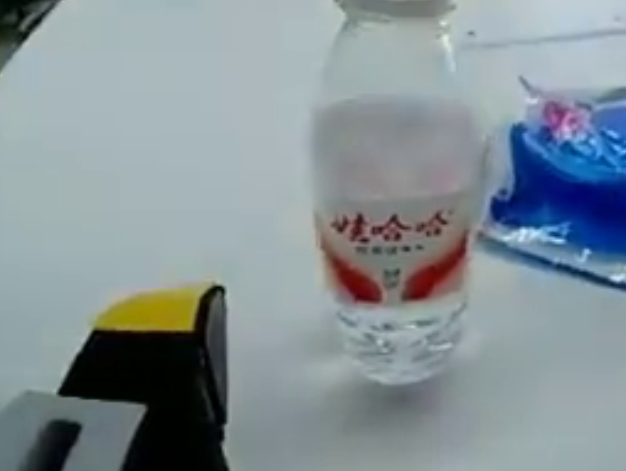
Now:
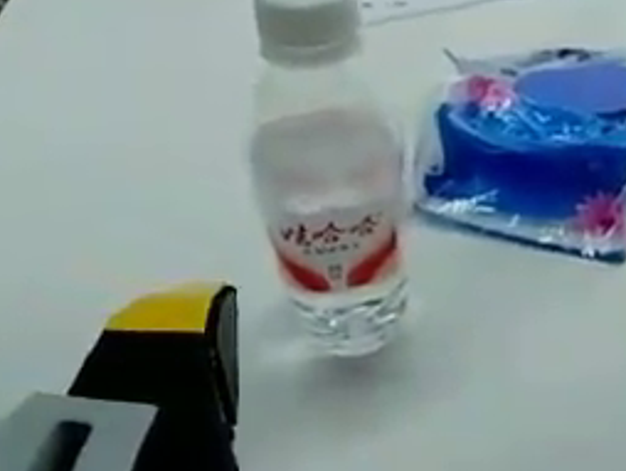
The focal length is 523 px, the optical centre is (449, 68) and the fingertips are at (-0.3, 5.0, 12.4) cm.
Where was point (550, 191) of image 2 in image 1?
[625, 226]
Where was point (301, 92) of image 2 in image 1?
[374, 70]
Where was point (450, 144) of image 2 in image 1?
[521, 168]
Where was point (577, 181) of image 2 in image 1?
out of view
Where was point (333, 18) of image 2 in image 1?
out of view
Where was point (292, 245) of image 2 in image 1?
[344, 240]
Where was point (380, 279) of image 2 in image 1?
[440, 296]
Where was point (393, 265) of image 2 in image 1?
[456, 280]
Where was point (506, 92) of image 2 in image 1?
[582, 123]
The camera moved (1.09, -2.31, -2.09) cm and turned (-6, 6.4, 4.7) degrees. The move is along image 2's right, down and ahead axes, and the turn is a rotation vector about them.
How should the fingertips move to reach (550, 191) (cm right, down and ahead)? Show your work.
In image 1: (625, 226)
Lens distortion: too large to triangulate
Depth by eye: about 30.3 cm
Right of the camera: about 6.1 cm
Down from the camera: about 7.3 cm
Offset = (right, down, depth) - fingertips = (6.1, 7.3, 30.3) - (-0.3, 5.0, 12.4) = (6.4, 2.3, 17.9) cm
Between the fingers? no
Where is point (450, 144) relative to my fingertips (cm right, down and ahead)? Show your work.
In image 1: (521, 168)
Lens distortion: small
Without the rotation = (521, 168) rotated by (6, -6.4, -4.7) degrees = (467, 108)
Disparity in y = 108 - 144 = -36 px
Pixels from centre = 108 - 68 = 40 px
Depth = (focal length * move down - pixels from centre * move ahead) / disparity = (523 * (-2.31) - 40 * (-2.09)) / (-36) = (-1208.13 - (-83.6)) / (-36) = -1124.53 / (-36) = 31.2 cm
Right of the camera = (x - centre x) * depth / focal length = (450 - 449) * 31.2 / 523 = 0.1 cm
Down from the camera = (y - centre y) * depth / focal length = (144 - 68) * 31.2 / 523 = 4.5 cm
Offset = (right, down, depth) - fingertips = (0.1, 4.5, 31.2) - (-0.3, 5.0, 12.4) = (0.4, -0.5, 18.8) cm
Between the fingers? no
